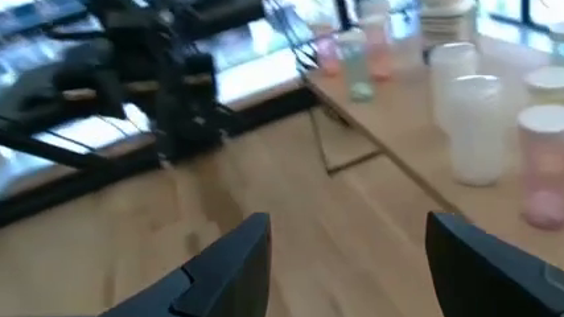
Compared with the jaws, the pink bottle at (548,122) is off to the right.
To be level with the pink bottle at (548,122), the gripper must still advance 0.10 m.
